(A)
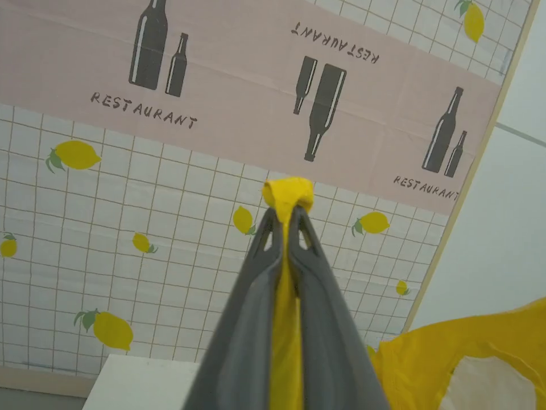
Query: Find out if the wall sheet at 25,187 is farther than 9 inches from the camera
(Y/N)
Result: Y
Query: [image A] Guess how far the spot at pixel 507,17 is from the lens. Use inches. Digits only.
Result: 20.6
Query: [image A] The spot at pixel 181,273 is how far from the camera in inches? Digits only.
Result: 22.2
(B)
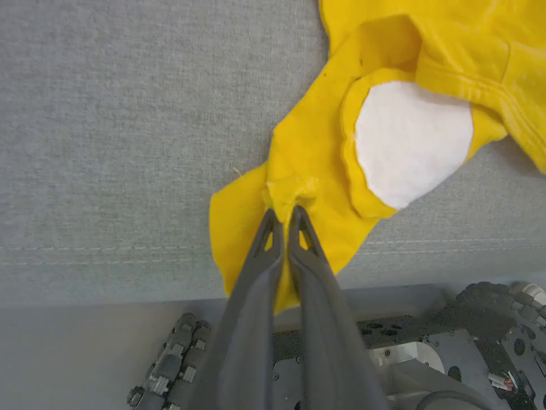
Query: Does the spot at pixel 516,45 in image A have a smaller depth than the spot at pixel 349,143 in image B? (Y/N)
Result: N
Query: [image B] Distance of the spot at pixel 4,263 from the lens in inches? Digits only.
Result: 4.5
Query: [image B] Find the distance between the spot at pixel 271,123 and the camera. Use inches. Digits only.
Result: 5.1
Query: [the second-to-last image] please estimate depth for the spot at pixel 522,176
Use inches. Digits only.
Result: 33.5
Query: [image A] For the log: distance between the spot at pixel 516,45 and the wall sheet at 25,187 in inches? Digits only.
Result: 39.0
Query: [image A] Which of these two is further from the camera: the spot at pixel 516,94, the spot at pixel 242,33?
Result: spot at pixel 516,94
